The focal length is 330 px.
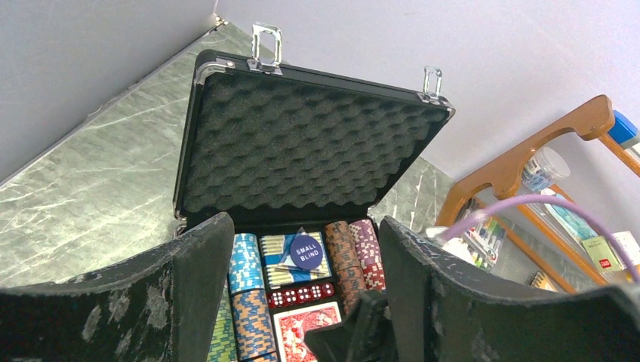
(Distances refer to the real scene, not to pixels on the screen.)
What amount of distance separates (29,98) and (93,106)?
11.6cm

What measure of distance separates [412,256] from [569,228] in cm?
60.1

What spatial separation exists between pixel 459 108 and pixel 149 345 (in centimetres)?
65.2

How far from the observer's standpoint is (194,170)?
34.1 centimetres

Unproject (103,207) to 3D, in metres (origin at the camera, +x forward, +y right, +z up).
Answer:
(0.384, -0.257, -0.029)

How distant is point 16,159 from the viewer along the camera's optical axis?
0.38 meters

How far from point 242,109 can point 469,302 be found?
27.4cm

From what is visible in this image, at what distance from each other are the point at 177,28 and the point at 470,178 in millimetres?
618

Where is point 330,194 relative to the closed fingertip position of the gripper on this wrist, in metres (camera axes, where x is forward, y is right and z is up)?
(0.321, 0.022, 0.000)

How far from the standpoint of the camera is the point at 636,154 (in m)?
0.47

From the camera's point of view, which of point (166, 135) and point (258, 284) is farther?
point (166, 135)

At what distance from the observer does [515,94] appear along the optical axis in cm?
56.8

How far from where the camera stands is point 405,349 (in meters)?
0.10

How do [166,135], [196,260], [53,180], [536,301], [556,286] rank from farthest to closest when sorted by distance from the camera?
[556,286], [166,135], [53,180], [196,260], [536,301]

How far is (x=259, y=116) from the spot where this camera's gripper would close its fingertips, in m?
0.19

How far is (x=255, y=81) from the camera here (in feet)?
0.91

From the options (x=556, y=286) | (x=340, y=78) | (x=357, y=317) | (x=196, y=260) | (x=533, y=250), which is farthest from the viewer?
(x=533, y=250)

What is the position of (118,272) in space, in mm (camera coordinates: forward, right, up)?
(80, -50, -22)

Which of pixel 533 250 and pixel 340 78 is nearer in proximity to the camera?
pixel 340 78

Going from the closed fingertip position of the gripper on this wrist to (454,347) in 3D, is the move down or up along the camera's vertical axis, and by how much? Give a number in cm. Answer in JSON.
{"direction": "down", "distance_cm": 1.7}

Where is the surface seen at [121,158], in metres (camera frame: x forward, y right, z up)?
(0.422, -0.257, 0.032)

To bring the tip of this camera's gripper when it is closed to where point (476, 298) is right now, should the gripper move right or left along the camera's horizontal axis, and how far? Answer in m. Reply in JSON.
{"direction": "right", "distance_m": 0.035}

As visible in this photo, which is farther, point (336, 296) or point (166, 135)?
point (166, 135)

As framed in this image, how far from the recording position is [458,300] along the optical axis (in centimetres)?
6.6

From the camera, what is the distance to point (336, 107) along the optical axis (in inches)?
13.32

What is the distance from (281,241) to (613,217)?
0.70 meters

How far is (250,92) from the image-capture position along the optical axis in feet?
0.94
